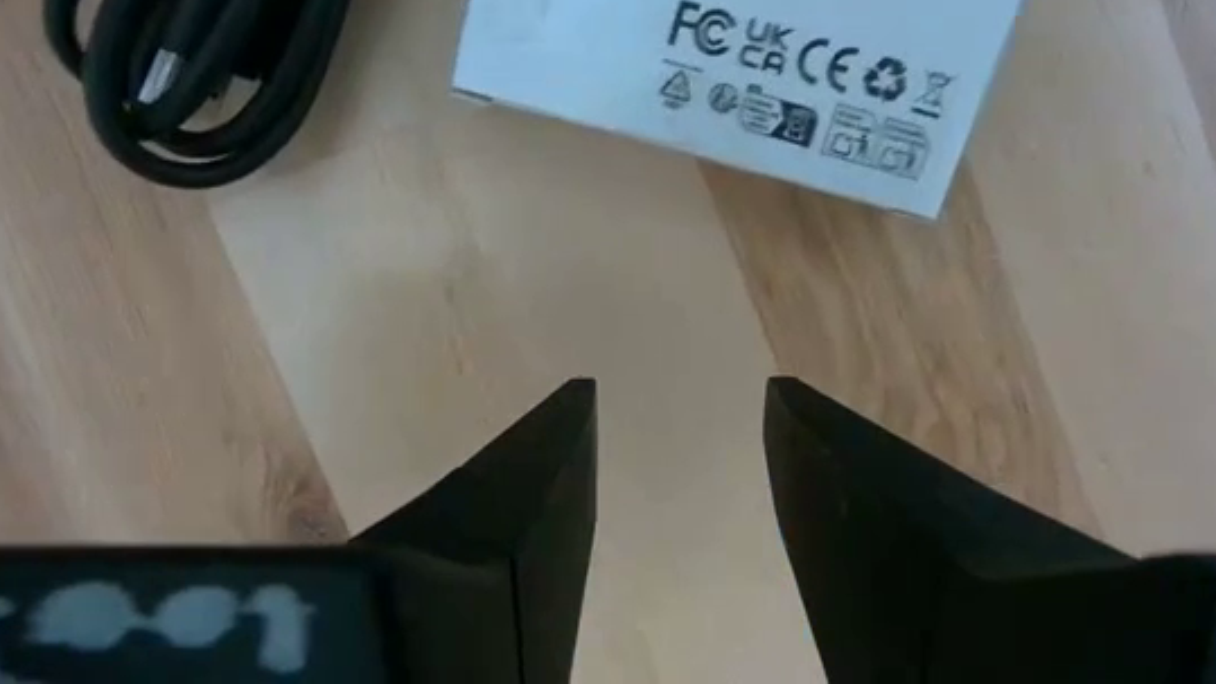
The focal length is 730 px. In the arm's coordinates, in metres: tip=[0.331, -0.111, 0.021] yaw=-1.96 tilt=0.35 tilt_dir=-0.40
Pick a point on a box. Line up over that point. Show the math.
Box: at (745, 16)
Where the gripper would land: (676, 387)
Gap right in the picture ≈ 0.009 m
Gap up in the picture ≈ 0.061 m
Picture right, in the arm's axes = (cos(yaw), sin(yaw)) = (cos(-1.96), sin(-1.96)) = (-0.379, -0.925)
Picture up, in the arm's axes = (-sin(yaw), cos(yaw)) = (0.925, -0.379)
Move = gap right × picture right + gap up × picture up = 0.009 × (-0.379, -0.925) + 0.061 × (0.925, -0.379) = (0.053, -0.031) m
New position = tip + move = (0.331, -0.111) + (0.053, -0.031) = (0.384, -0.142) m
Distance to move = √(0.053² + (-0.031)²) = 0.061 m
Already lined up (within 0.02 m)? 0.061 ≥ 0.02, so no
